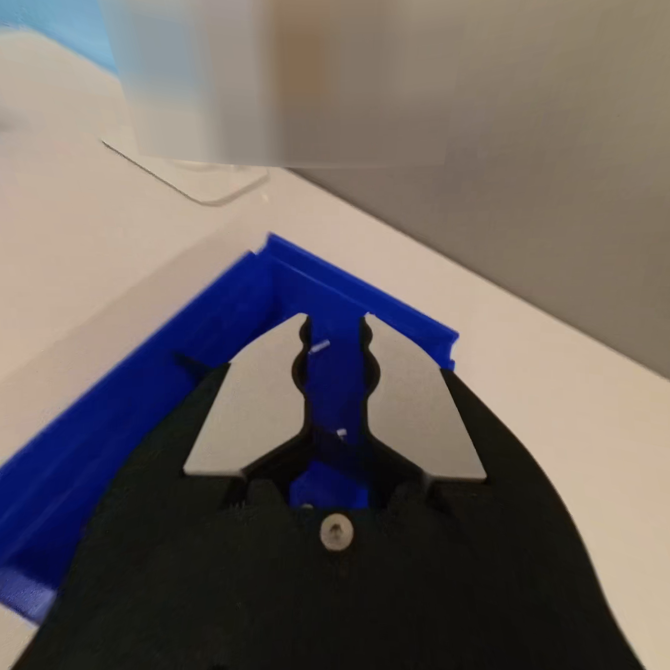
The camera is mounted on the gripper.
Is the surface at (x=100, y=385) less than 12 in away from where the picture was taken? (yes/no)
yes
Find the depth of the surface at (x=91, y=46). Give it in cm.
53.8 cm
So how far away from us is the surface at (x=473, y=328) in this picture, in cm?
43.5 cm
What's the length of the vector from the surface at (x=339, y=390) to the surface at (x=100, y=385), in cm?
20.7 cm
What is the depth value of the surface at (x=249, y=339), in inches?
12.6 in
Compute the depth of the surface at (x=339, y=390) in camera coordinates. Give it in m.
0.313 m
